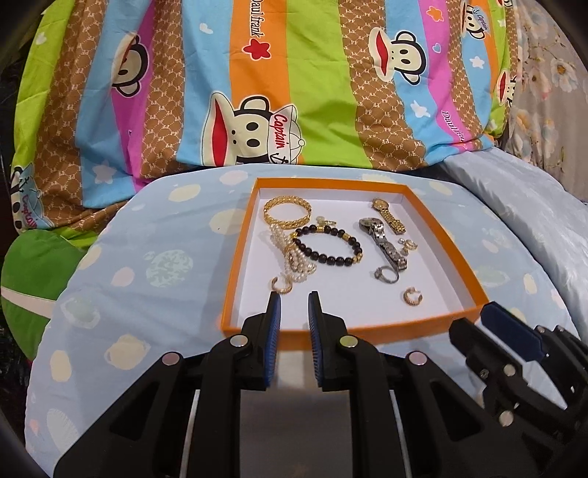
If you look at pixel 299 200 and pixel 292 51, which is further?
pixel 292 51

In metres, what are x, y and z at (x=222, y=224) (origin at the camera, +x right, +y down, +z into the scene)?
(-0.082, -0.017, 0.254)

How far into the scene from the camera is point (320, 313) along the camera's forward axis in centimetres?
9.8

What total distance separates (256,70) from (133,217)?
1.269 ft

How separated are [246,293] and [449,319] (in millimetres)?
163

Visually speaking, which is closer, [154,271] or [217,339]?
[217,339]

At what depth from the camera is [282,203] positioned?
0.288 metres

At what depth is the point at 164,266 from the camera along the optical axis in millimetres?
201

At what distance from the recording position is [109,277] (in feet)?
0.593

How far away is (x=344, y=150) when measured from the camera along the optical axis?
46.3cm

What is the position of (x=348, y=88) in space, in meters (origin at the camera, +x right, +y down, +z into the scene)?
(0.126, -0.350, 0.430)

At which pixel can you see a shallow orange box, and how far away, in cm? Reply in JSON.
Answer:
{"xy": [447, 246], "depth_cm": 19.8}

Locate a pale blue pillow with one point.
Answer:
(533, 221)

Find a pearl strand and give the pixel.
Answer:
[290,257]

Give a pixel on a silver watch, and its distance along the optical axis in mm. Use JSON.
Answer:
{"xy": [382, 239], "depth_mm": 232}

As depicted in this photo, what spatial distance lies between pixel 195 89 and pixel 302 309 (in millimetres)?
487

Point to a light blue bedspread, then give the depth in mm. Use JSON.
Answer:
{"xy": [154, 257], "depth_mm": 209}

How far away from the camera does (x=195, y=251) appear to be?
0.218 m

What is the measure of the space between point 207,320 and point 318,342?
0.113m

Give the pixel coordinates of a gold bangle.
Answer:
(287, 211)

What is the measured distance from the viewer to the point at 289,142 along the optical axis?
1.468ft

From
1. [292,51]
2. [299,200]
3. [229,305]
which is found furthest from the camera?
[292,51]

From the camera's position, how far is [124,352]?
4.97 inches
